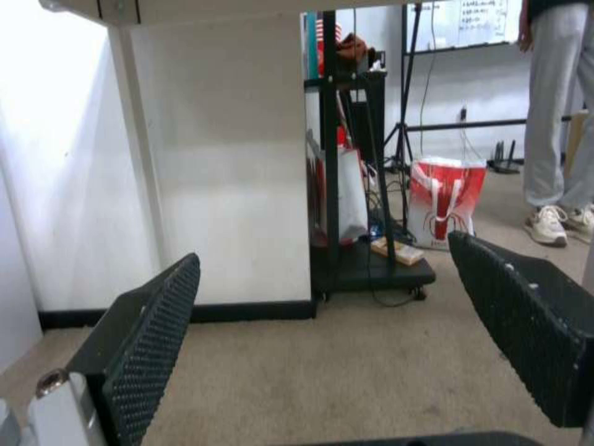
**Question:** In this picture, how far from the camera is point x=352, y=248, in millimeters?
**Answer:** Somewhere near 1192 mm.

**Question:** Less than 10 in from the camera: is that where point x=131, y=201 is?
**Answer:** No

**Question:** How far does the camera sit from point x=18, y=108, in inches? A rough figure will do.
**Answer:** That's 33 in.

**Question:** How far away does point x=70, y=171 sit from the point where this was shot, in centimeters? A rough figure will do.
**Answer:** 89 cm or so.

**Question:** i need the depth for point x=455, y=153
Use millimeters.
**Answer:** Looks like 2867 mm.

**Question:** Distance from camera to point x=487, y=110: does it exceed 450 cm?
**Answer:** No

